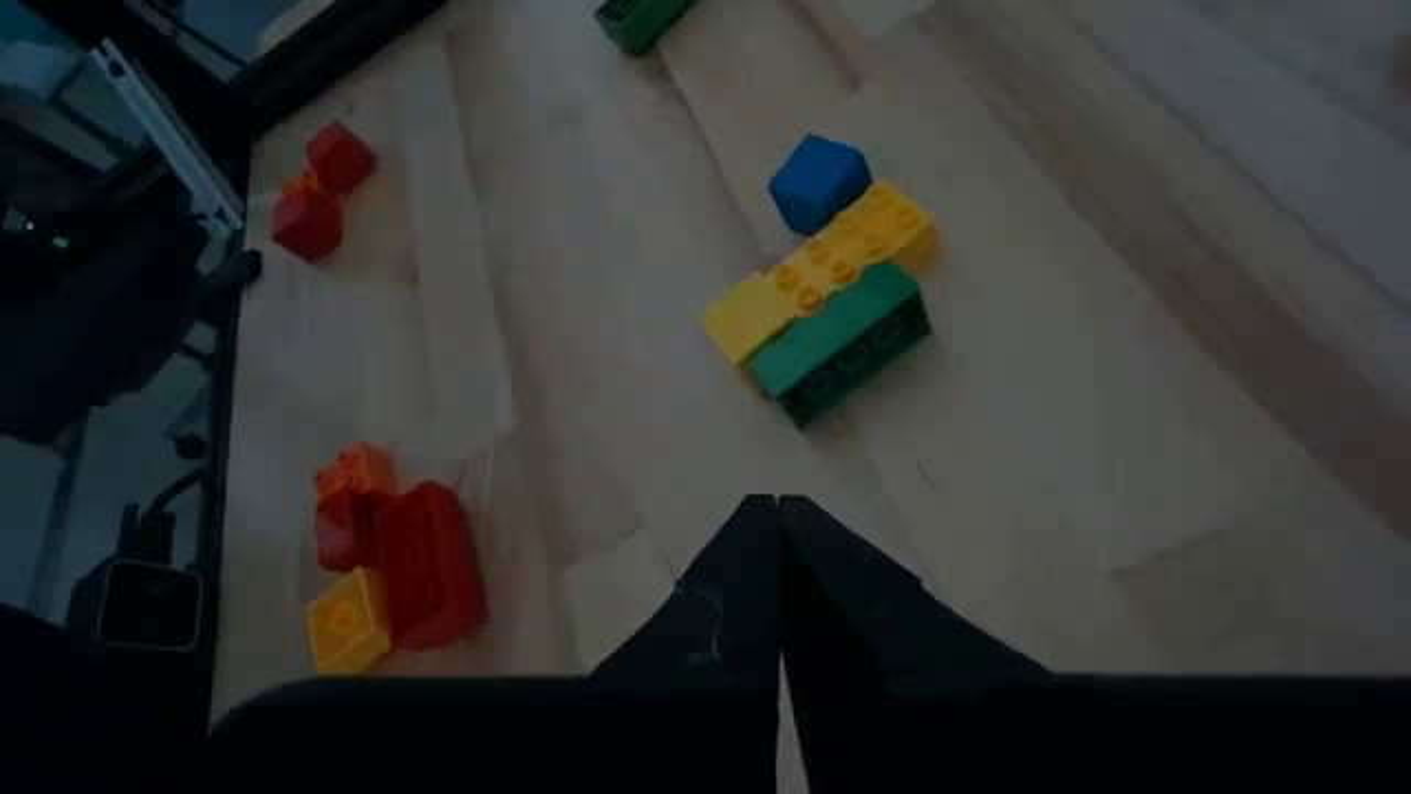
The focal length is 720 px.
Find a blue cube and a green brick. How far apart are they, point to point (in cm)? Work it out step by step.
Blue cube: at (821, 179), depth ~ 28.8 cm
Green brick: at (834, 349), depth ~ 25.0 cm
Offset across the image ~ 7.1 cm
Depth offset = 28.8 - 25.0 = 3.8 cm
Total distance = sqrt(offset across the image**2 + depth offset**2) = sqrt(7.1**2 + 3.8**2) = 8.1 cm
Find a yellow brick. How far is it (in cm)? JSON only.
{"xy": [349, 638], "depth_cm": 29.7}
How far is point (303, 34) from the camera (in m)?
0.591
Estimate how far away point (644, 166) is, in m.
0.381
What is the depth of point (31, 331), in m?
1.004
